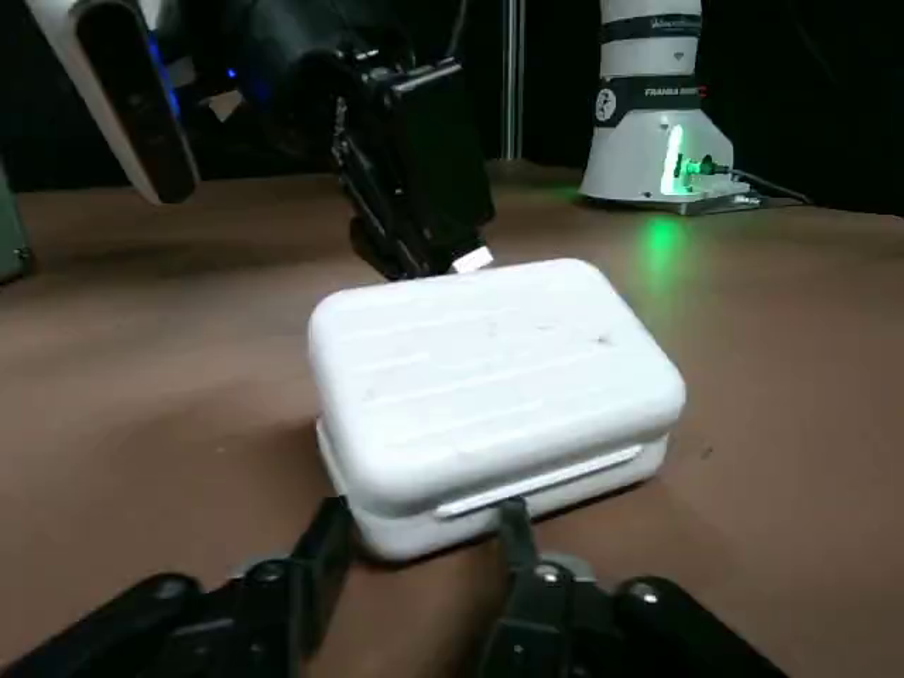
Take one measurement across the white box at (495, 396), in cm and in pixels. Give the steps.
Real size ≈ 8.0 cm
Edge pixels: (455, 276), (535, 516)
Size in pixels = √((535 − 455)² + (516 − 276)²) = 253 px
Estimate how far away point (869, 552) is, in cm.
15.6
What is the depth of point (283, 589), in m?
0.103
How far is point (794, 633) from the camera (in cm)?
13.3
